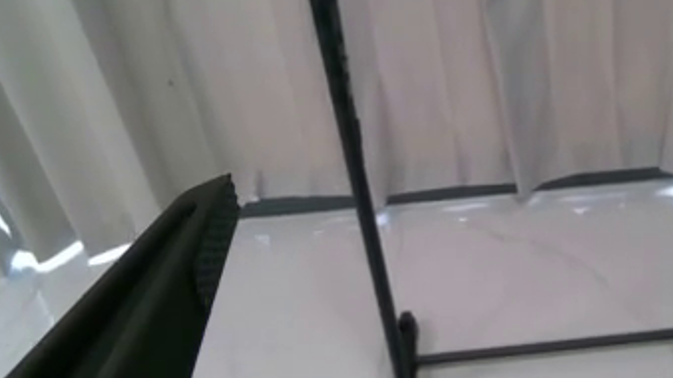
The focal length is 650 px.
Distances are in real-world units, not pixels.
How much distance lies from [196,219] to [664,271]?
1274mm

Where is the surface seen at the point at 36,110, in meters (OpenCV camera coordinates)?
(-0.679, -0.179, 1.606)

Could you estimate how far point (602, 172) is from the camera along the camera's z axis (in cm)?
157.4

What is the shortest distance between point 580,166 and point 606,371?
2.242ft

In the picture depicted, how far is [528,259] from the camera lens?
4.514 ft

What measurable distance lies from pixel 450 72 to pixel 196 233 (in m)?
1.44

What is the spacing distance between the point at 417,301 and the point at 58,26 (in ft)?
3.19

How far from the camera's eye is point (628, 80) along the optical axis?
1492 mm

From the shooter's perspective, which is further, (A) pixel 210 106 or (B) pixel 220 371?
(A) pixel 210 106

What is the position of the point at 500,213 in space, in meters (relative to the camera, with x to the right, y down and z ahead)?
(0.414, 0.063, 1.569)

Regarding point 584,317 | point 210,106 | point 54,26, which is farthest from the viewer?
point 210,106

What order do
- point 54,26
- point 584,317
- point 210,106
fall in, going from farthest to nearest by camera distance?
1. point 210,106
2. point 54,26
3. point 584,317

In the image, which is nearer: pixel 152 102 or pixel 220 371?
pixel 220 371

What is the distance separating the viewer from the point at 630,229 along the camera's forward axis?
1393 millimetres

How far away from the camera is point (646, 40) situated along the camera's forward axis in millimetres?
1437

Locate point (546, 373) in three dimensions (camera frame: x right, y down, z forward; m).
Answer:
(0.364, 0.319, 1.063)

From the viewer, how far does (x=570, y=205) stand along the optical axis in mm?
1531

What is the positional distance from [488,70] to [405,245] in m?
0.47

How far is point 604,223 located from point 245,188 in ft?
3.03

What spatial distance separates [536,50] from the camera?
1.49 meters

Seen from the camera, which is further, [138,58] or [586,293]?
[138,58]

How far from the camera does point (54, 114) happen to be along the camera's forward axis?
63.64 inches

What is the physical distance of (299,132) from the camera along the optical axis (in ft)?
5.51
